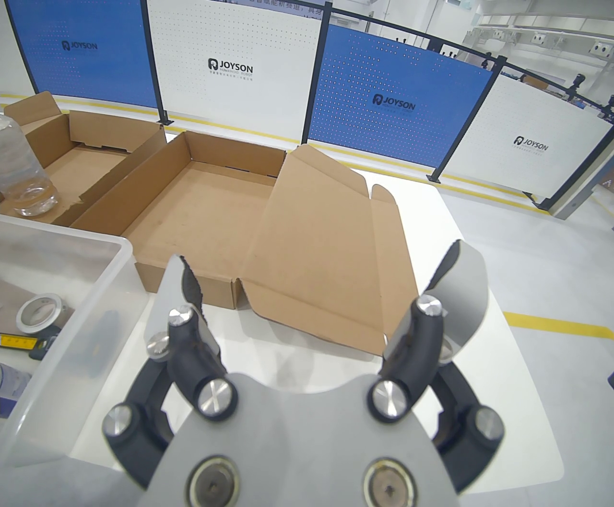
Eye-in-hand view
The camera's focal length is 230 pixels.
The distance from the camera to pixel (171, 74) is 205.9 cm.
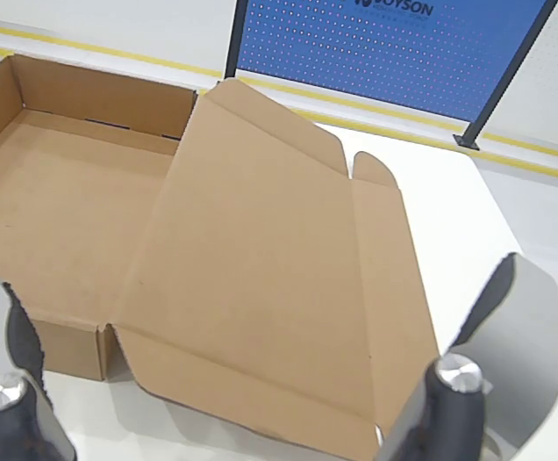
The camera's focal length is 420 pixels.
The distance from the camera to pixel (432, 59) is 238.8 cm.
